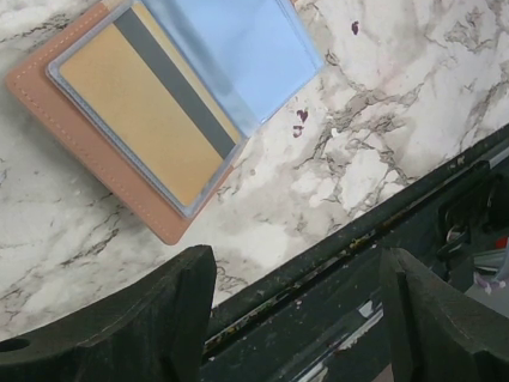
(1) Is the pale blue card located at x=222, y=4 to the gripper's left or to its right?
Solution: left
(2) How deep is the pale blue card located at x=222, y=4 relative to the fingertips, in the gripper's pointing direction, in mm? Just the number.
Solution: 151
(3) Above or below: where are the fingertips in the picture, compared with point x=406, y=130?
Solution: below
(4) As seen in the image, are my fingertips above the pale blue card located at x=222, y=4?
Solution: no
